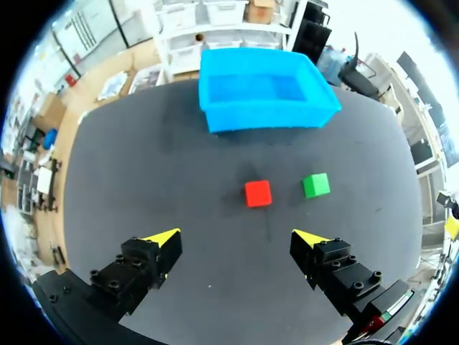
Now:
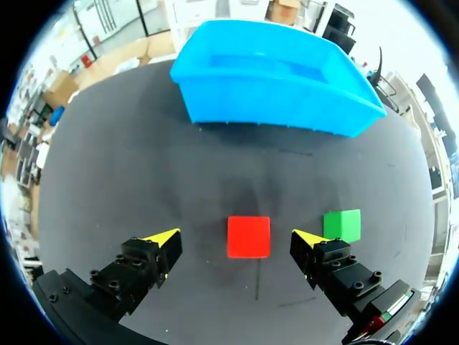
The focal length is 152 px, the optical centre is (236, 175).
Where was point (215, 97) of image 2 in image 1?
[226, 116]
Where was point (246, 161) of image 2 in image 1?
[249, 153]
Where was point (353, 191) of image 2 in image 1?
[324, 164]
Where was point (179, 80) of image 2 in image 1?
[206, 109]
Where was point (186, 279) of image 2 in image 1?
[223, 233]
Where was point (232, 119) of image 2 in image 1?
[236, 128]
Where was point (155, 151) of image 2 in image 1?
[188, 153]
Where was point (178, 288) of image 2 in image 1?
[218, 242]
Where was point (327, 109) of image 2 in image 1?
[296, 113]
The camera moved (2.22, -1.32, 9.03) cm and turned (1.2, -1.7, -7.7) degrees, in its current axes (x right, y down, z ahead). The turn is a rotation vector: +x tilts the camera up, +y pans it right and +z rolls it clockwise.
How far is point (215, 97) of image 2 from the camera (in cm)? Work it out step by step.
In image 1: (226, 116)
Lens distortion: too large to triangulate
Depth ~ 11.9 cm
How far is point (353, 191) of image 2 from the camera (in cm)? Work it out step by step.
In image 1: (324, 164)
Lens distortion: too large to triangulate
Depth ~ 14.4 cm
